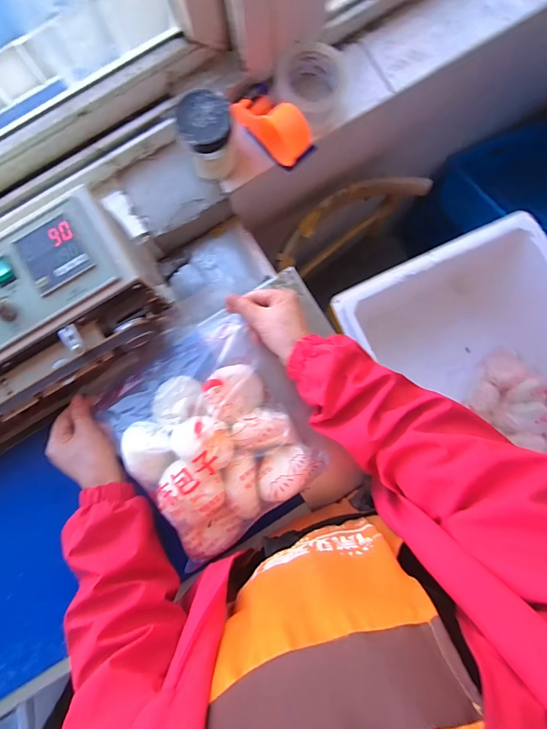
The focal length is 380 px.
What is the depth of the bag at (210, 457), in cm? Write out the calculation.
Edge pixels: (151, 341), (269, 512)
True size ≈ 25.2 cm
Size in the image = sqrt((269 - 151)^2 + (512 - 341)^2) = 208 px
Depth = focal length * true size / size in the image = 380 * 25.2 / 208 = 46.0 cm
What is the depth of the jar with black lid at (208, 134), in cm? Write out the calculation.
Edge pixels: (202, 88), (206, 180)
True size ≈ 14.2 cm
Size in the image = sqrt((206 - 202)^2 + (180 - 88)^2) = 92 px
Depth = focal length * true size / size in the image = 380 * 14.2 / 92 = 58.7 cm
